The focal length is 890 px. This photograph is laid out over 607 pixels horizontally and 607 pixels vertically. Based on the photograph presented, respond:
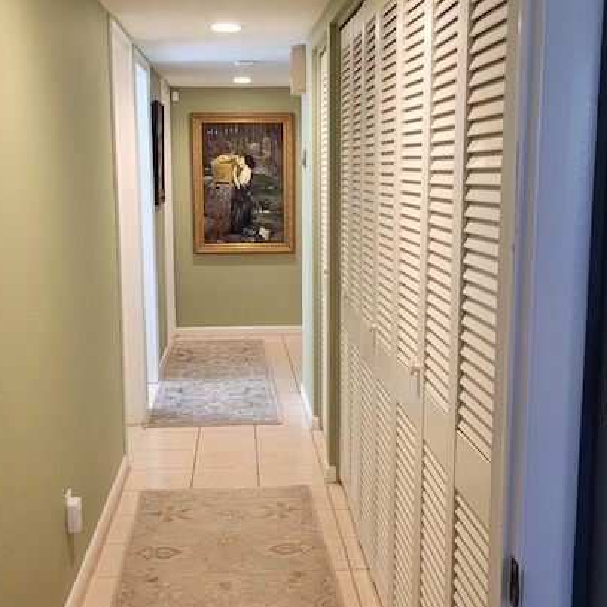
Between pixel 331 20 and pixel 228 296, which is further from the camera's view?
pixel 228 296

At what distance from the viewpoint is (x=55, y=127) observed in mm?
2843

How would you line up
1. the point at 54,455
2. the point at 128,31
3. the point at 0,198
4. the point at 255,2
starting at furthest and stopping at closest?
1. the point at 128,31
2. the point at 255,2
3. the point at 54,455
4. the point at 0,198

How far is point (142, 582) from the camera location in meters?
3.18

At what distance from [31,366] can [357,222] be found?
4.69 ft

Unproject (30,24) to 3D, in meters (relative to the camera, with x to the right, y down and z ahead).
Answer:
(-0.76, -0.78, 2.54)

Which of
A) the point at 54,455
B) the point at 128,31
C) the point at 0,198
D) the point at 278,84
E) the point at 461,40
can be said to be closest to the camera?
the point at 461,40

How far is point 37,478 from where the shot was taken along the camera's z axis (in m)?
2.48

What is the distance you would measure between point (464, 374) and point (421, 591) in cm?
74

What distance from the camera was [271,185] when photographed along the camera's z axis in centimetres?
791

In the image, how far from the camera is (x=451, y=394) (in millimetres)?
1904

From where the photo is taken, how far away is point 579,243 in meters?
1.06

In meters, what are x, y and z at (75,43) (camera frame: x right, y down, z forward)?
(-0.81, -0.92, 3.22)

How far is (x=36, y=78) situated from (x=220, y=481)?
2.28m

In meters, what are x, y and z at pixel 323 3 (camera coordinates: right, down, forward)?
(0.09, -1.28, 3.92)

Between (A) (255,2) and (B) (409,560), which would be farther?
(A) (255,2)

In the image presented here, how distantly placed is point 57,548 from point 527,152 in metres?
2.18

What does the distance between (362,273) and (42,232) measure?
120cm

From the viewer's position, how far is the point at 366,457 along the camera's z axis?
3276 millimetres

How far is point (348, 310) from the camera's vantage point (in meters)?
3.74

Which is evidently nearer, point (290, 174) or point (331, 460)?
point (331, 460)

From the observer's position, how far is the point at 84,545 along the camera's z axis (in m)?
3.21

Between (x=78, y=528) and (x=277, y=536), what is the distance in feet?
3.11
